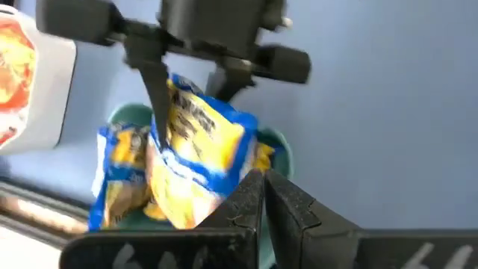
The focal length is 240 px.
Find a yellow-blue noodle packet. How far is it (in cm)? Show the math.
Pixel: (125, 193)
Endpoints: (117, 222), (128, 124)
Apparent size = √((128 − 117)² + (222 − 124)²) = 99 px
True size ≈ 10.2 cm
Distance from the camera = focal length × true size ÷ apparent size = 240 × 10.2 ÷ 99 = 24.7 cm
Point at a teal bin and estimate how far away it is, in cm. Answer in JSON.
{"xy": [133, 113], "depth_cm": 26.9}
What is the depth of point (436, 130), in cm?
24.6
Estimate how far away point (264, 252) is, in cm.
22.7
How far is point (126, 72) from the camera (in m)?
0.344
